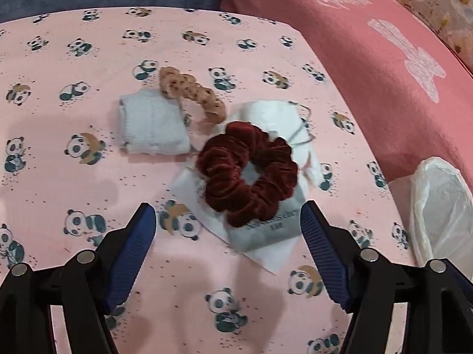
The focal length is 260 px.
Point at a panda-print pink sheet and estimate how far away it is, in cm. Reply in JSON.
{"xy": [36, 115], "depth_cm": 18.9}
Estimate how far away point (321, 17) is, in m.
0.415
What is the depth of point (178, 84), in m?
0.188
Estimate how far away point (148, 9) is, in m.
0.320
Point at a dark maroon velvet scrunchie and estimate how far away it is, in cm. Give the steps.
Location: (224, 156)
Edge pixels: (210, 138), (278, 202)
Apparent size = sqrt((278 - 210)^2 + (202 - 138)^2) = 93 px
Real size: about 6.7 cm
Depth = focal length * real size / apparent size = 260 * 6.7 / 93 = 18.7 cm
